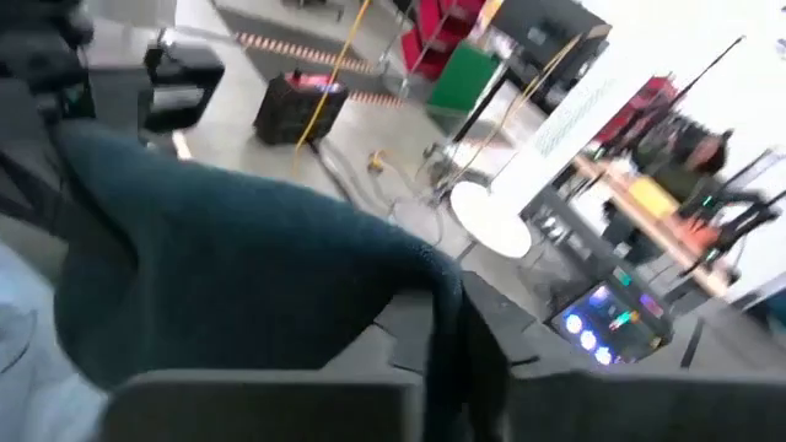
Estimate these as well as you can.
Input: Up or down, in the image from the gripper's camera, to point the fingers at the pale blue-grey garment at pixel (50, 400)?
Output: down
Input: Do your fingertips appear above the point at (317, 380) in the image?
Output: yes
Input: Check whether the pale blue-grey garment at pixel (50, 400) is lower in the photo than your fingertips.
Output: yes
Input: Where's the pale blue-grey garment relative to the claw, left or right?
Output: left
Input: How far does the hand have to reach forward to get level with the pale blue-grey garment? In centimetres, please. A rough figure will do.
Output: roughly 12cm
